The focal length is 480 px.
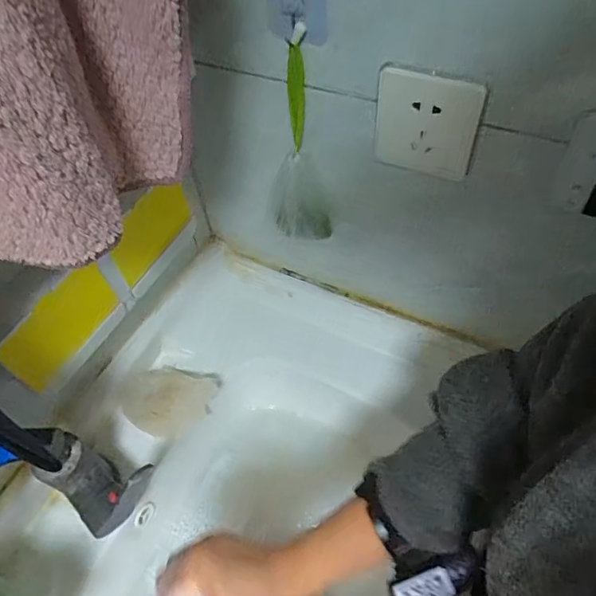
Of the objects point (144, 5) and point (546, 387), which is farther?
point (546, 387)

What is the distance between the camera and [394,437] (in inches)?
23.58

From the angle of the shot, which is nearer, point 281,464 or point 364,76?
point 364,76

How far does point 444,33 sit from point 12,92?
30.9 cm

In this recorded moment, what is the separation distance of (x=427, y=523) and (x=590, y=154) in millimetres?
301

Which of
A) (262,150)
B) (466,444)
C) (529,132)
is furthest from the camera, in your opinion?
(262,150)

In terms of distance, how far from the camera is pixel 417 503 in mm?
350

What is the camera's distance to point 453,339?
0.630 m

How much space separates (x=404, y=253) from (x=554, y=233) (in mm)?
166

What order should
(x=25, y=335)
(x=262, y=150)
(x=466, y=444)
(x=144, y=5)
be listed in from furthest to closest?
1. (x=262, y=150)
2. (x=25, y=335)
3. (x=466, y=444)
4. (x=144, y=5)

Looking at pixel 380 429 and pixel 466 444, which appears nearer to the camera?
pixel 466 444

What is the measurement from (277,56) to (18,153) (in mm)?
282

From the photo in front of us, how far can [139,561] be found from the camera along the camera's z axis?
57.3 centimetres

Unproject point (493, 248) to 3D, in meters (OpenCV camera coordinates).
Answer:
(0.201, -0.051, 0.496)

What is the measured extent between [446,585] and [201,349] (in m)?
0.427

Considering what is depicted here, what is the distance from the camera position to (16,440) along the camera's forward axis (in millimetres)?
319

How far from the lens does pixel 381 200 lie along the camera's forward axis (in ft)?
1.656

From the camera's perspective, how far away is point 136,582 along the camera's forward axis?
56.5cm

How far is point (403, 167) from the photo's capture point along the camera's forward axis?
460 mm

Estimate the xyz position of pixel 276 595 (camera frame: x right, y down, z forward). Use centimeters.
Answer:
(-1.6, 21.3, 34.5)

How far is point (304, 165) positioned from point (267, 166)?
109mm

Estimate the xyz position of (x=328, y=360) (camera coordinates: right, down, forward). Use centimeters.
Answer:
(4.2, 8.5, 65.6)

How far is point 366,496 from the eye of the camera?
14.50 inches
